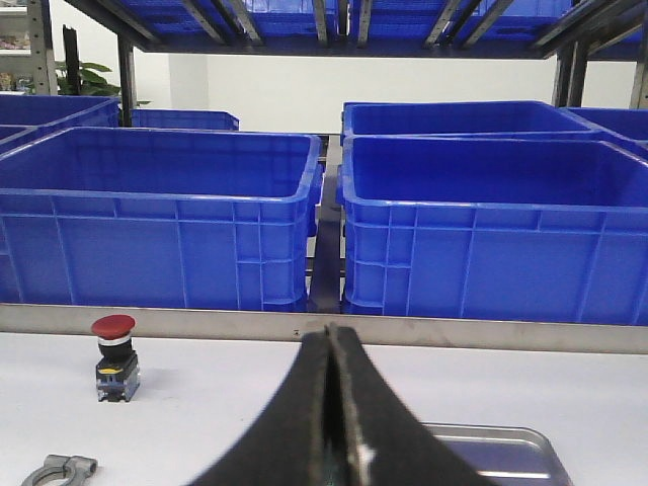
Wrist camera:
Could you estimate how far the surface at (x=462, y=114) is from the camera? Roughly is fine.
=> approx. 1.08 meters
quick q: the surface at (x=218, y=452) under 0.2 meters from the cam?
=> no
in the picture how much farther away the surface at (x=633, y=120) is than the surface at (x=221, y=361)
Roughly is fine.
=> approx. 0.50 meters
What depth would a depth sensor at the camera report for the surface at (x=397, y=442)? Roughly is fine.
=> approx. 0.07 meters
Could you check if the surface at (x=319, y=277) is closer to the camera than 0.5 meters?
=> no
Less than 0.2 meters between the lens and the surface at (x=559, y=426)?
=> no
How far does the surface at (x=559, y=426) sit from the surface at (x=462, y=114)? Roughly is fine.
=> approx. 0.76 meters
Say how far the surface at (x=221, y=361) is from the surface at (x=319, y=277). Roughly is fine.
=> approx. 0.18 meters
